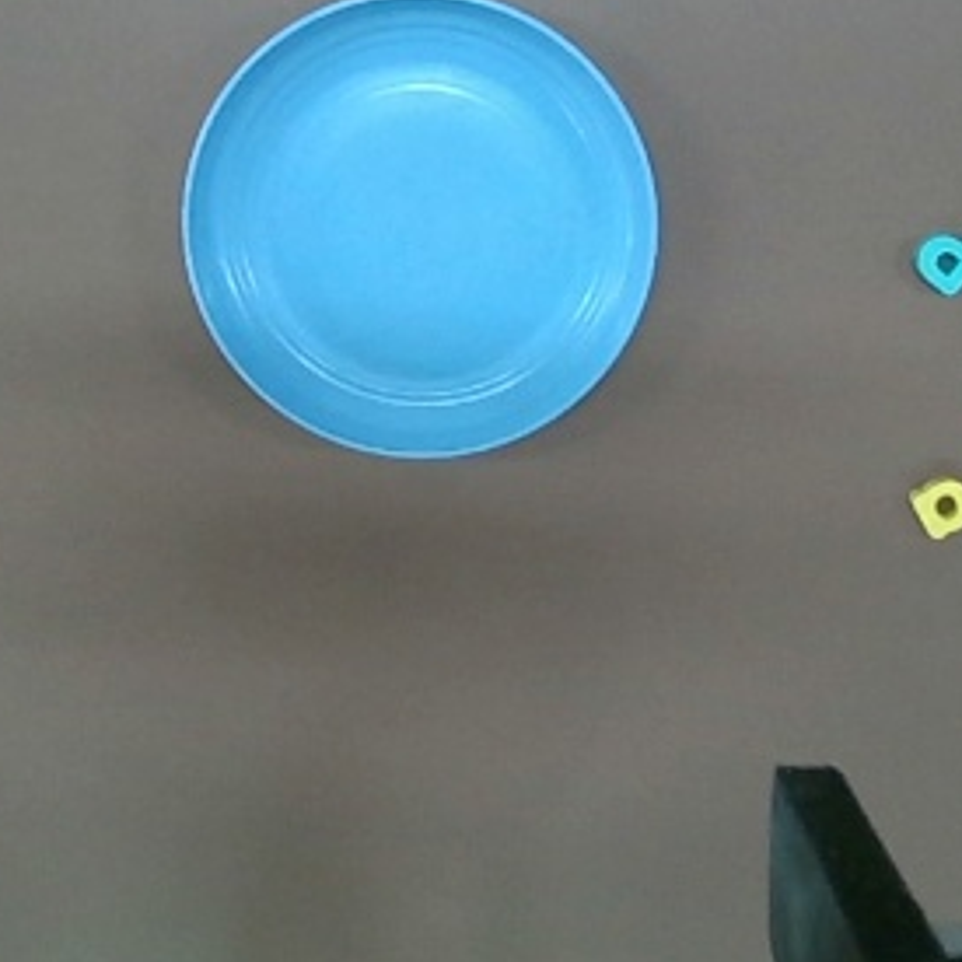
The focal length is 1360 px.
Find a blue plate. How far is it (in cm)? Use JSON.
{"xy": [425, 218], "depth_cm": 58.1}
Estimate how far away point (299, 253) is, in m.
0.584
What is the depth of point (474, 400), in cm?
58.9
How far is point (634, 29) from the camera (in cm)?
57.2
